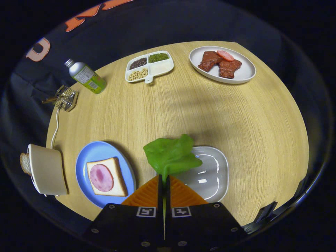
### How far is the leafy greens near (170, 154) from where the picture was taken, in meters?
Approx. 0.151m

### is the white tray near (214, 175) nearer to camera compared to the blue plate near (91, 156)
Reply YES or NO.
YES

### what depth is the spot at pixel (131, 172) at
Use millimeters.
Approx. 201mm

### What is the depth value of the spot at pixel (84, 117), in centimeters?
Approx. 33.8cm

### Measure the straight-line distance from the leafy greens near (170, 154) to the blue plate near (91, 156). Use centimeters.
Approx. 24.3cm

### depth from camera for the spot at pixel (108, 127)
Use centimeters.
Approx. 29.3cm

